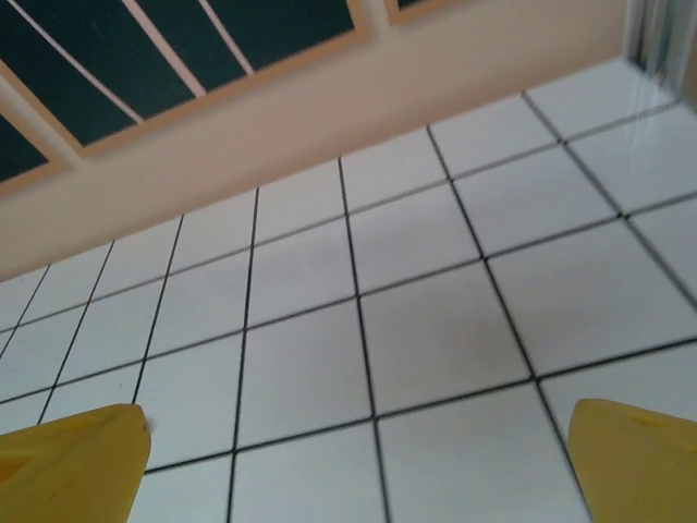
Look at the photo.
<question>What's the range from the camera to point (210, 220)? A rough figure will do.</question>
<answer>About 483 millimeters</answer>
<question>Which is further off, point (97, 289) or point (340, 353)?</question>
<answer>Point (97, 289)</answer>
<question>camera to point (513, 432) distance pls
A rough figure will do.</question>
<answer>About 238 millimeters</answer>
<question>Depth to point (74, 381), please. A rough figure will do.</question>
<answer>About 389 millimeters</answer>
